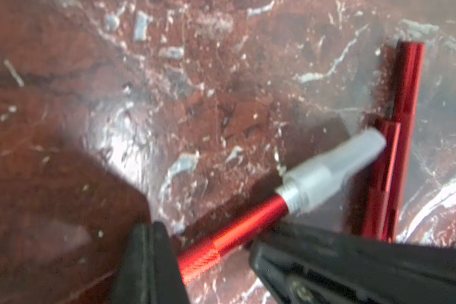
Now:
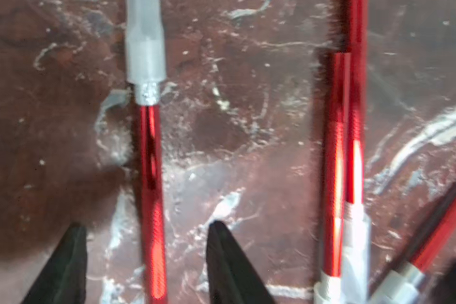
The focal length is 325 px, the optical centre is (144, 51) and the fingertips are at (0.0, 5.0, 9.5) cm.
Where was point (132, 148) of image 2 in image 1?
[191, 217]
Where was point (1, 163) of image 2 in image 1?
[57, 236]
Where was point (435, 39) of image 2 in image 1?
out of view
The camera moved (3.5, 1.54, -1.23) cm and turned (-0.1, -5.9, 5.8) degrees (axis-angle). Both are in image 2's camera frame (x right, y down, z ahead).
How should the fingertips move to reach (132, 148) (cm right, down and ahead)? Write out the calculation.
In image 1: (191, 217)
Lens distortion: small
With the camera's turn undone = (191, 217) rotated by (0.1, 5.9, -5.8) degrees = (243, 213)
Shift in x = 243 − 132 = 111 px
Pixels from centre = 243 − 144 = 99 px
Depth = (focal length × move right − pixels from centre × move ahead) ÷ shift = (325 × 3.5 − 99 × (-1.23)) ÷ 111 = (1137.5 − (-121.77)) ÷ 111 = 1259.27 ÷ 111 = 11.3 cm
Right of the camera ≈ -0.4 cm
Down from the camera ≈ 3.2 cm
Offset = (right, down, depth) − fingertips = (-0.4, 3.2, 11.3) − (0.0, 5.0, 9.5) = (-0.4, -1.8, 1.8) cm
If I closed now, would that point be between the fingertips? no
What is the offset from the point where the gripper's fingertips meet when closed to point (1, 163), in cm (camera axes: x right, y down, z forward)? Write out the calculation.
In image 1: (57, 236)
Lens distortion: small
With the camera's turn undone = (57, 236) rotated by (0.1, 5.9, -5.8) degrees = (111, 238)
Shift in x = 111 − 1 = 110 px
Pixels from centre = 111 − 144 = -33 px
Depth = (focal length × move right − pixels from centre × move ahead) ÷ shift = (325 × 3.5 − (-33) × (-1.23)) ÷ 110 = (1137.5 − 40.59) ÷ 110 = 1096.91 ÷ 110 = 10.0 cm
Right of the camera ≈ -4.4 cm
Down from the camera ≈ 3.2 cm
Offset = (right, down, depth) − fingertips = (-4.4, 3.2, 10.0) − (0.0, 5.0, 9.5) = (-4.4, -1.8, 0.5) cm
If I closed now, would that point be between the fingertips? maybe
